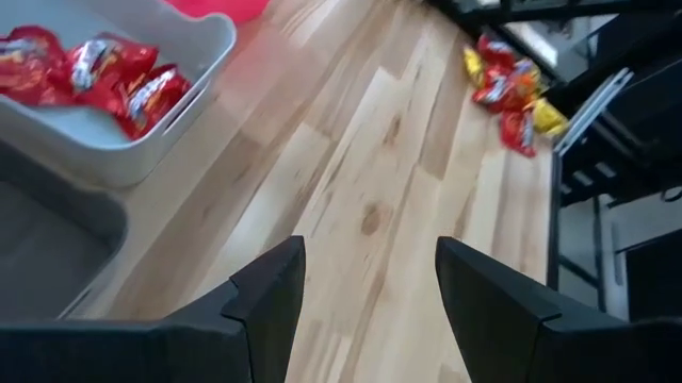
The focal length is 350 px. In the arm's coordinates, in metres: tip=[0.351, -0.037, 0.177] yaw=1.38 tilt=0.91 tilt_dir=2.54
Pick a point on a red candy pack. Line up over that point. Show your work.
Red candy pack: at (34, 76)
Where the gripper would land: (245, 318)
Gap right in the picture ≈ -0.170 m
Gap up in the picture ≈ 0.149 m
Picture right, in the arm's axes = (cos(yaw), sin(yaw)) = (cos(1.38), sin(1.38)) = (0.190, 0.982)
Picture up, in the arm's axes = (-sin(yaw), cos(yaw)) = (-0.982, 0.190)
Move = gap right · picture right + gap up · picture up = -0.170 · (0.190, 0.982) + 0.149 · (-0.982, 0.190) = (-0.179, -0.139) m
New position = tip + move = (0.351, -0.037) + (-0.179, -0.139) = (0.172, -0.176) m
Distance to move = √((-0.179)² + (-0.139)²) = 0.227 m
Lined up to begin with (within 0.02 m)? 0.227 ≥ 0.02, so no
